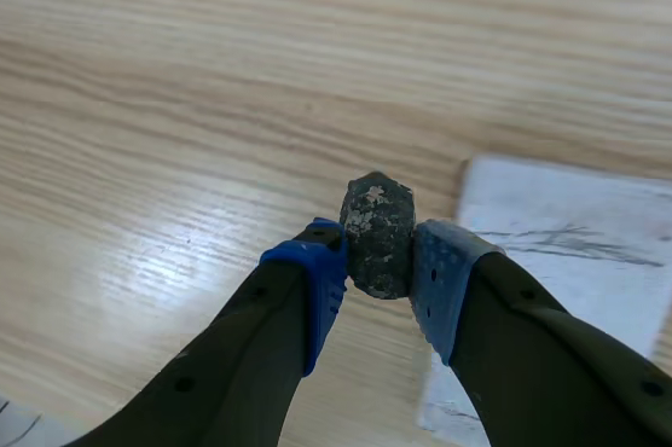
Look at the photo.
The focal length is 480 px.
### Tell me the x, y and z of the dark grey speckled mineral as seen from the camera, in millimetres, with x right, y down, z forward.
(12, -4, 138)

